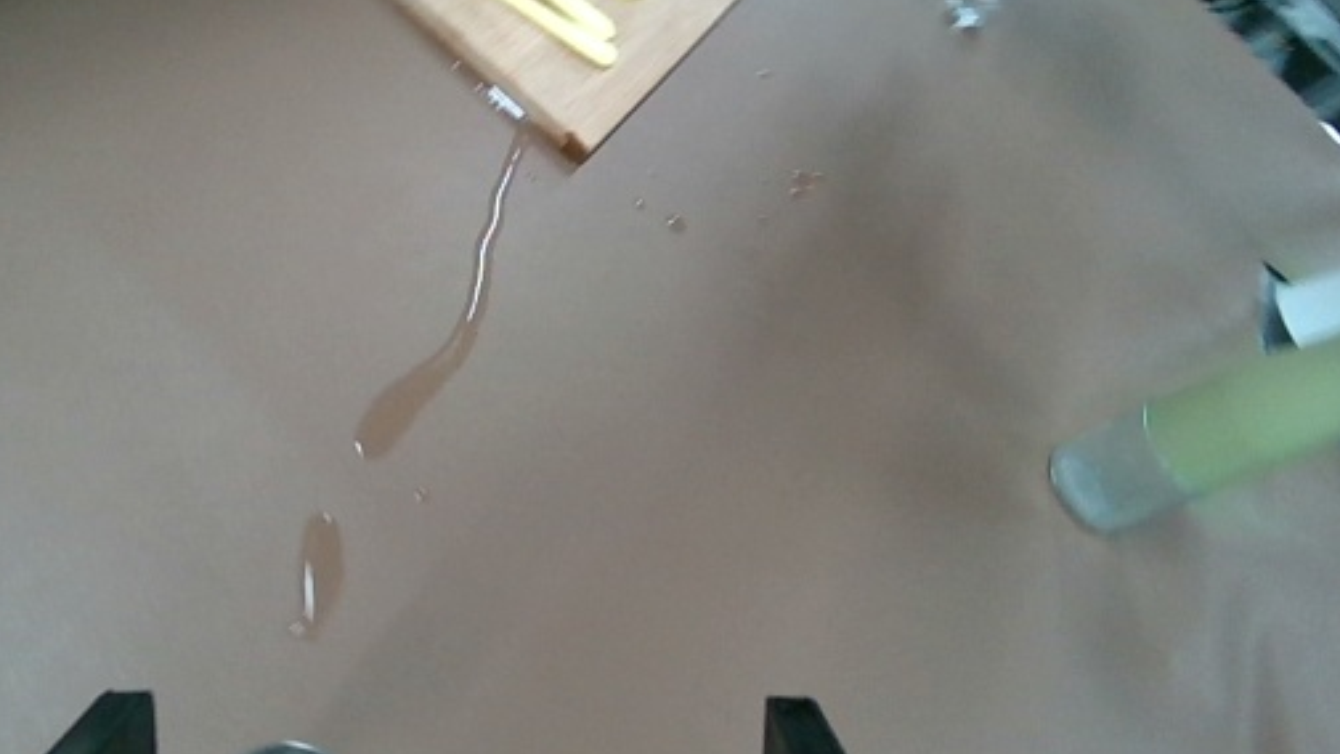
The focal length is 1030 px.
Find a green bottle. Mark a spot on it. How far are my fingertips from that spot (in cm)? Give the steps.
Where the fingertips would meet: pixel (464, 713), depth ≈ 16.4 cm
Green bottle: pixel (1237, 434), depth ≈ 65.4 cm
Forward = object depth - fingertip depth = 65.4 - 16.4 = 49.0 cm
Right of the fingertips ≈ 46.5 cm
Down from the fingertips ≈ 0.8 cm
Total distance = sqrt(forward^2 + right^2 + down^2) = sqrt(49.0^2 + 46.5^2 + 0.8^2) = 67.6 cm
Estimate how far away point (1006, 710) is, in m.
0.625
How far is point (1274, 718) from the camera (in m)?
0.755
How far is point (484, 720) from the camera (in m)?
0.462
